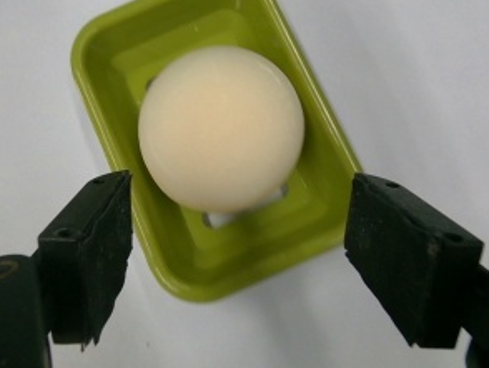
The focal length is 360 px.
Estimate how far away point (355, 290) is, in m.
0.17
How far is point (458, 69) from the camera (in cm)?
18.1
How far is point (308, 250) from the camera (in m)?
0.14
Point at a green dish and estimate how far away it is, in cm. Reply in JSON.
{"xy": [215, 9], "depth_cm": 17.1}
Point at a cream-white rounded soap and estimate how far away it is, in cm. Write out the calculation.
Pixel: (220, 119)
Opposite edges: (138, 129), (303, 129)
Apparent size = 303 − 138 = 165 px
True size ≈ 6.3 cm
Depth = focal length × true size ÷ apparent size = 360 × 6.3 ÷ 165 = 13.7 cm
